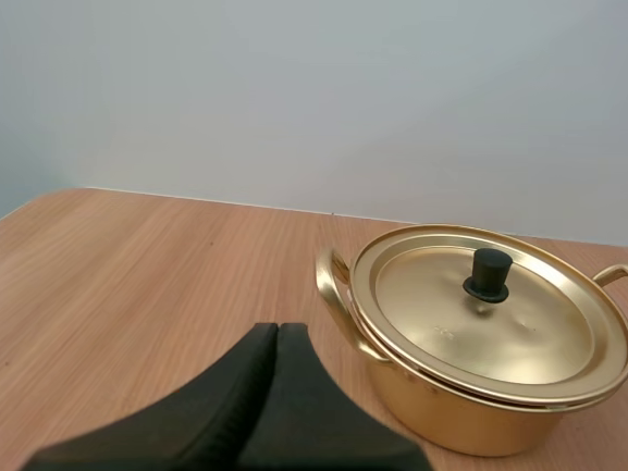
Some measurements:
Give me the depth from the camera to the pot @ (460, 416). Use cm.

~21.6 centimeters

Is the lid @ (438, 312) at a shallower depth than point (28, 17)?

yes

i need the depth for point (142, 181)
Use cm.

~51.3 centimeters

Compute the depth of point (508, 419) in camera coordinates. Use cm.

~20.8 centimeters

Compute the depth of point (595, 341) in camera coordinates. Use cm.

~24.1 centimeters

